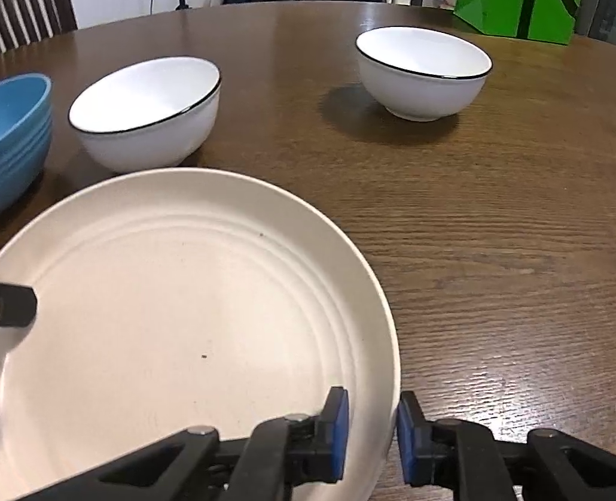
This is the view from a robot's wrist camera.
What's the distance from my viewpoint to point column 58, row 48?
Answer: 0.593 m
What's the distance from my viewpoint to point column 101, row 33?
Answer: 0.615 m
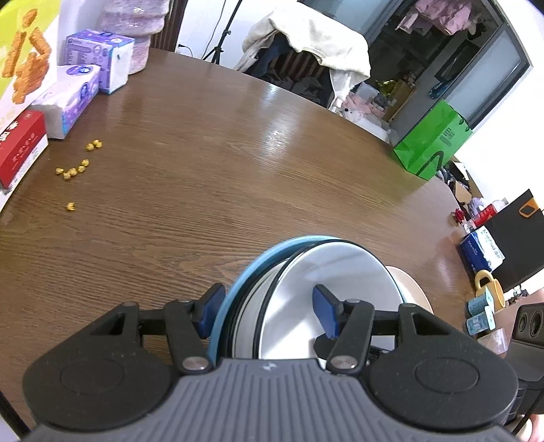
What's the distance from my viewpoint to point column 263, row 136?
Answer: 0.482 m
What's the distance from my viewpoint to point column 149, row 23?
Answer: 0.332 m
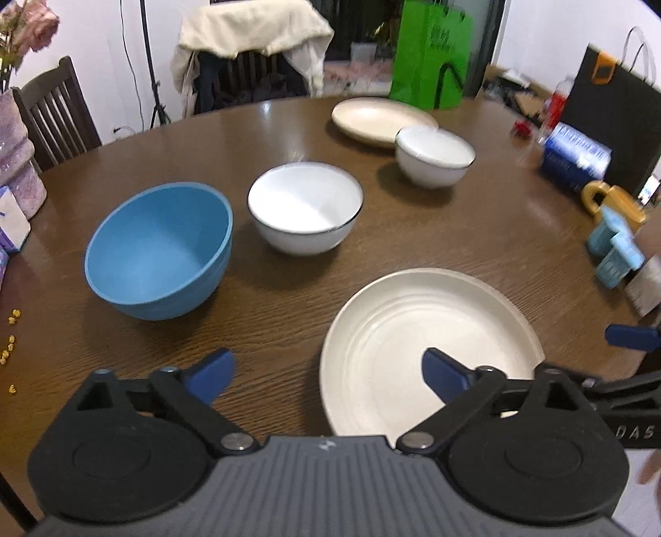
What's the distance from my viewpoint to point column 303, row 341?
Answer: 0.277 m
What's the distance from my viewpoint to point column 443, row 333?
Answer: 0.276 m
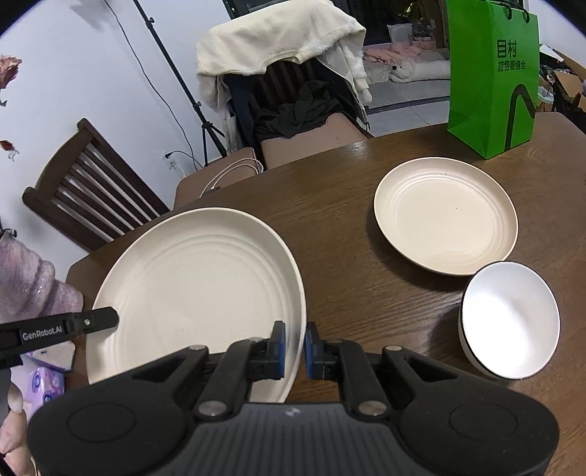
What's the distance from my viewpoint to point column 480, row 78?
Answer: 0.266 m
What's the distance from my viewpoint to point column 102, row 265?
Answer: 0.507 m
